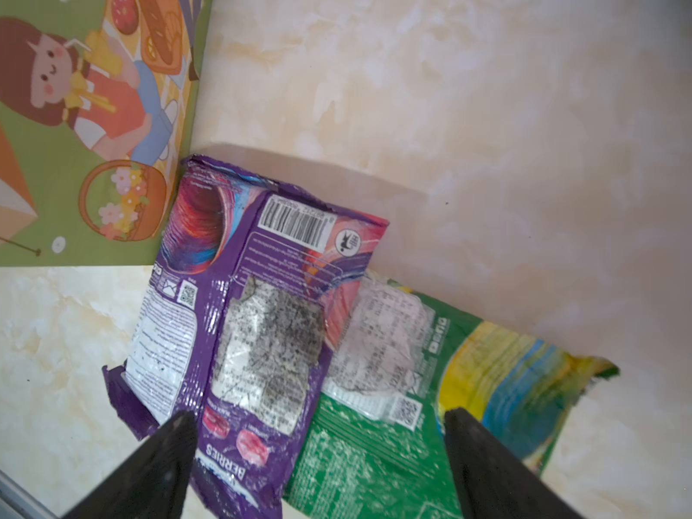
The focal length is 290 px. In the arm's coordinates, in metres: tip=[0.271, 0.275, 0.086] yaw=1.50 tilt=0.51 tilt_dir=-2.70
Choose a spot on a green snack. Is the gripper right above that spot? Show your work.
Green snack: at (378, 449)
Where the gripper would land: (339, 371)
Offset right in the picture ≈ 0.018 m
Offset up in the picture ≈ -0.032 m
Picture right, in the arm's axes = (cos(yaw), sin(yaw)) = (cos(1.50), sin(1.50)) = (0.071, 0.997)
Picture up, in the arm's axes = (-sin(yaw), cos(yaw)) = (-0.997, 0.071)
Move = offset right × picture right + offset up × picture up = 0.018 × (0.071, 0.997) + (-0.032) × (-0.997, 0.071) = (0.033, 0.016) m
New position = tip + move = (0.271, 0.275) + (0.033, 0.016) = (0.304, 0.291) m
Length of the move = √(0.033² + 0.016²) = 0.037 m
Lined up (within 0.02 m)? 0.037 ≥ 0.02, so no
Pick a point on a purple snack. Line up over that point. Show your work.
Purple snack: at (247, 314)
Where the gripper would land: (339, 371)
Offset right in the picture ≈ -0.042 m
Offset up in the picture ≈ 0.025 m
Picture right, in the arm's axes = (cos(yaw), sin(yaw)) = (cos(1.50), sin(1.50)) = (0.071, 0.997)
Picture up, in the arm's axes = (-sin(yaw), cos(yaw)) = (-0.997, 0.071)
Move = offset right × picture right + offset up × picture up = -0.042 × (0.071, 0.997) + 0.025 × (-0.997, 0.071) = (-0.028, -0.040) m
New position = tip + move = (0.271, 0.275) + (-0.028, -0.040) = (0.243, 0.235) m
Length of the move = √((-0.028)² + (-0.040)²) = 0.049 m
Lined up before the move (within 0.02 m)? 0.049 ≥ 0.02, so no
